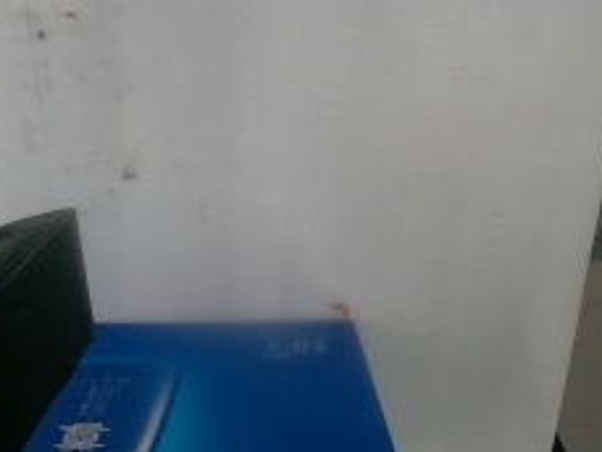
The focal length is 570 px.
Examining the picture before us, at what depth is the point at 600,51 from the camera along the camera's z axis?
0.287 metres

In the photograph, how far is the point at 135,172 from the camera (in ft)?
0.948

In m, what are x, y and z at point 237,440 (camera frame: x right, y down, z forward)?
(-0.025, 0.086, 0.231)

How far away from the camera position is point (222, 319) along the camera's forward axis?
1.051 feet

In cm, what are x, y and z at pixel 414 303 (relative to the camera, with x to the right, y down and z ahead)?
(6.5, 4.4, 32.7)

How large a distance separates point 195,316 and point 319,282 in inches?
2.79

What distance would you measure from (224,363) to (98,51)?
161 millimetres

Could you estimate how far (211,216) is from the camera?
300 mm

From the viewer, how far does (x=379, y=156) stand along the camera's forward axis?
11.66 inches

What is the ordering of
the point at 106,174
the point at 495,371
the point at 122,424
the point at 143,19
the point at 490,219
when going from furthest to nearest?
the point at 495,371
the point at 490,219
the point at 106,174
the point at 143,19
the point at 122,424

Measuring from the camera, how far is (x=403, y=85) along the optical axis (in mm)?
285

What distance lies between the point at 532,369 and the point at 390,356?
0.091 meters

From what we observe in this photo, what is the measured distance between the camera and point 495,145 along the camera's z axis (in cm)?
30.0

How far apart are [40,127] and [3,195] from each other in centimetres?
4.1

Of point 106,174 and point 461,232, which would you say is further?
point 461,232

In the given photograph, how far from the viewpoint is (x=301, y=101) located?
0.284m

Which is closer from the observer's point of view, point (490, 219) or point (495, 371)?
point (490, 219)

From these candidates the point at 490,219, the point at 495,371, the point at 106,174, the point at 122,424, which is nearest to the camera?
the point at 122,424

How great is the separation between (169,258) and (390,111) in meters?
0.139

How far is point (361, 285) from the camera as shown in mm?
321

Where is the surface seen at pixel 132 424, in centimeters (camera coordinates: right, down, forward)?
(-6.9, 8.1, 23.7)

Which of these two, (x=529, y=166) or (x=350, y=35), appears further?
(x=529, y=166)

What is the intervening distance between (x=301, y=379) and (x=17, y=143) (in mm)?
179
